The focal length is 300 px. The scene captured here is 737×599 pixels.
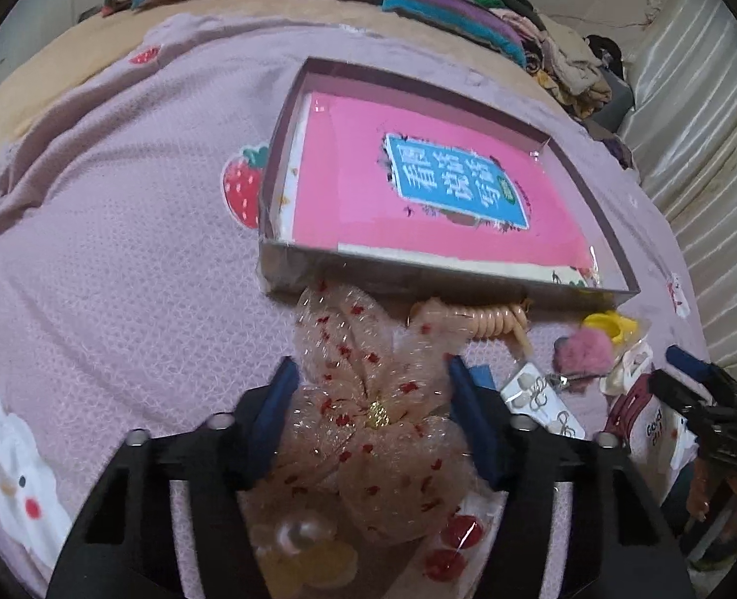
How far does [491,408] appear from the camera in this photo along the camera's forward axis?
0.274ft

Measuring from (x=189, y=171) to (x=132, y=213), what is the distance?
0.045 m

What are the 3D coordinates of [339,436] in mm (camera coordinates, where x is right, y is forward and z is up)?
(-10, 98, -48)

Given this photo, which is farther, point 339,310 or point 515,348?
point 515,348

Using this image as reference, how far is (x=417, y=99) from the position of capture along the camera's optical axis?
25.5 cm

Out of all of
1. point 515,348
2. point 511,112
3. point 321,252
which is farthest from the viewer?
point 511,112

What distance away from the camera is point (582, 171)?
34.9 centimetres

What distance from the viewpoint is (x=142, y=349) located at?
0.105 m

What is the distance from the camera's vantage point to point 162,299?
11.9 centimetres

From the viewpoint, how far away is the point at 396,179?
199 millimetres

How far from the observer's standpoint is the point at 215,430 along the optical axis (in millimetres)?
70

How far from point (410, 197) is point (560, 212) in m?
0.188

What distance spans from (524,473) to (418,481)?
4.8 cm

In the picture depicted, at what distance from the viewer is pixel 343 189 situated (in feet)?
0.599

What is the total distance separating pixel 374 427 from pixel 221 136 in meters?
0.200

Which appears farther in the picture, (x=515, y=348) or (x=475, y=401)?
(x=515, y=348)

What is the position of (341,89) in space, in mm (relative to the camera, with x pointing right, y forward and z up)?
(-26, 238, 200)
